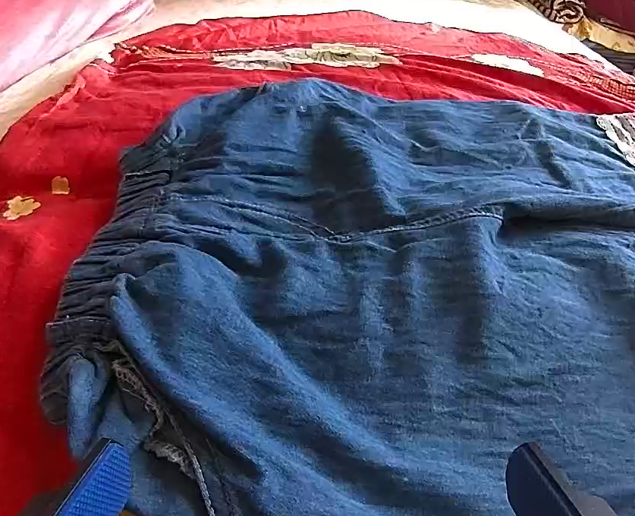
distance from camera to the spot at pixel (379, 467):
15.4 centimetres.
line length the spot at pixel (106, 433) to the spot at pixel (36, 291):
11.6 centimetres.
3D dist the spot at pixel (536, 134) to the spot at pixel (92, 402):
38.1 centimetres.
the spot at pixel (66, 100) z-depth:
39.5 centimetres.
nearer item, the spot at pixel (105, 215) vs the spot at pixel (536, 134):
The spot at pixel (105, 215).
the spot at pixel (36, 291) vs the spot at pixel (92, 402) nearer camera:
The spot at pixel (92, 402).
